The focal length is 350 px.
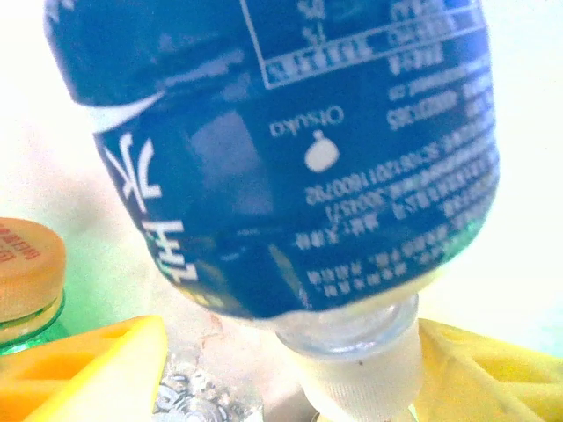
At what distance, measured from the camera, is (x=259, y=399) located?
13.6 cm

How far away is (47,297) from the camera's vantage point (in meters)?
0.087

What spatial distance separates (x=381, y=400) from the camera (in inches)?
2.74

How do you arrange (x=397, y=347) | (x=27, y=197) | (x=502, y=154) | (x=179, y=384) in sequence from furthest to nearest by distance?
(x=179, y=384), (x=27, y=197), (x=502, y=154), (x=397, y=347)

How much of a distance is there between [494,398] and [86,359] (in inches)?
3.02

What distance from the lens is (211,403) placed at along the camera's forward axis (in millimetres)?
139

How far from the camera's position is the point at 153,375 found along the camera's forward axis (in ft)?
0.287

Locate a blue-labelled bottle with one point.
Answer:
[291, 159]

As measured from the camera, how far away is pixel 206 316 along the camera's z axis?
0.123 m

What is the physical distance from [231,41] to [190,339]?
112mm

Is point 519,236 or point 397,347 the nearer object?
point 397,347

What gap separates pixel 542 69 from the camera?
8.3cm

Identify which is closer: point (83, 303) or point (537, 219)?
point (537, 219)

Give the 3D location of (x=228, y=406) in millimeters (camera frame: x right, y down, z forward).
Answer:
(-21, 79, 139)

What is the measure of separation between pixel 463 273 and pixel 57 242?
119mm

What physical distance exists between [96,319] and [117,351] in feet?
0.227

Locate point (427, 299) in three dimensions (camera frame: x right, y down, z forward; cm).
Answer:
(4.8, 2.8, 11.0)

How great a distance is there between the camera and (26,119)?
104mm
